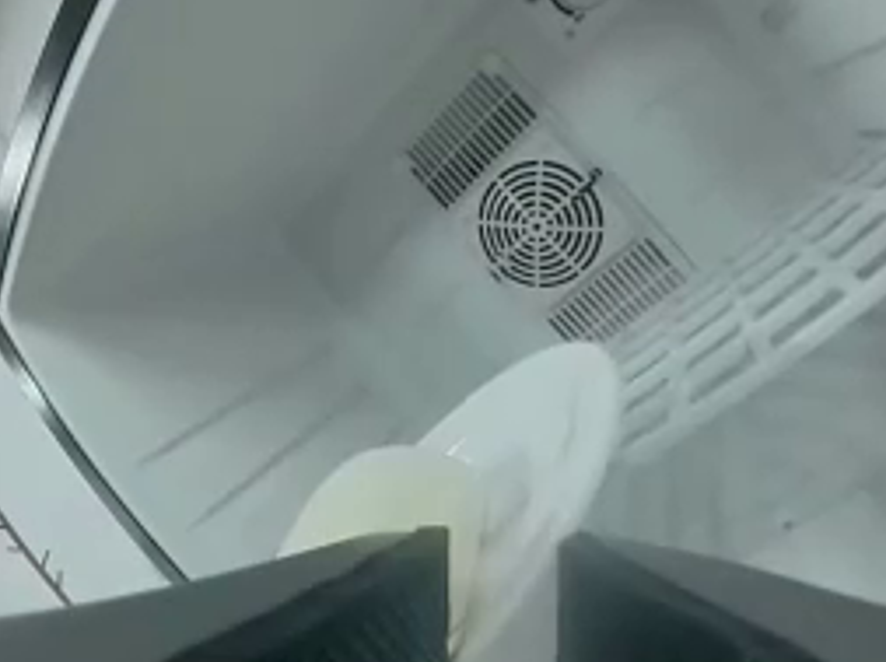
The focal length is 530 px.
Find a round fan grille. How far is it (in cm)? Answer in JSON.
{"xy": [548, 215], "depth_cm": 32.4}
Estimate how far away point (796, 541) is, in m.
0.276
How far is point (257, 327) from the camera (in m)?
0.331
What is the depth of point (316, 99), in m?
0.283
